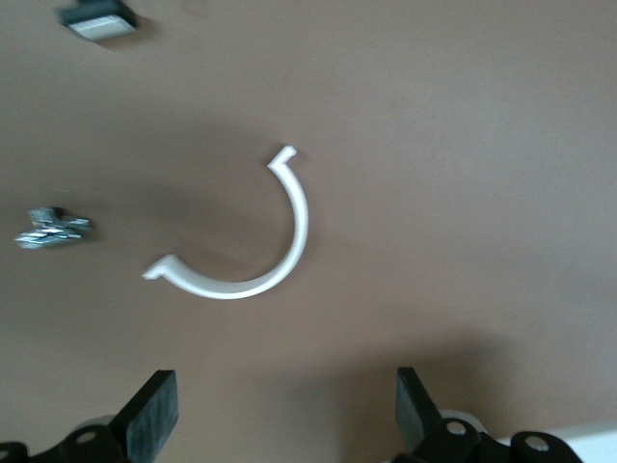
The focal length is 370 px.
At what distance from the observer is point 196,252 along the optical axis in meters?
0.388

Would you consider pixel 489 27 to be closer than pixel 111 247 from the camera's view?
Yes

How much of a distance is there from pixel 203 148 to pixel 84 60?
0.128 m

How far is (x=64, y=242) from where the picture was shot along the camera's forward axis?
1.258 ft

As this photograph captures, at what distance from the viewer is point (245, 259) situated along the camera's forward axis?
391 millimetres

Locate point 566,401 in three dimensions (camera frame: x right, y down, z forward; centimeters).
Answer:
(30.9, 20.1, 44.8)

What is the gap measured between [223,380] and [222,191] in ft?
0.734

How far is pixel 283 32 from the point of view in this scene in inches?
12.88

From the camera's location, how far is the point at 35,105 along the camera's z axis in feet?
1.127

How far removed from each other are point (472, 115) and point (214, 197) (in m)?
0.260

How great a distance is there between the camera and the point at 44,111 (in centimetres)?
34.5

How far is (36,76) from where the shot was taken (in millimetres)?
336

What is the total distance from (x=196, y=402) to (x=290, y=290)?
0.187 metres

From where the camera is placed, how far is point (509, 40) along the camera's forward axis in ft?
1.084

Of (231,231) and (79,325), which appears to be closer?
(231,231)

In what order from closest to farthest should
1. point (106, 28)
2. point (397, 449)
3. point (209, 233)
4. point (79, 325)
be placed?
1. point (106, 28)
2. point (209, 233)
3. point (79, 325)
4. point (397, 449)

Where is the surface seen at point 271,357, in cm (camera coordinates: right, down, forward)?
(-4.6, 13.9, 42.7)
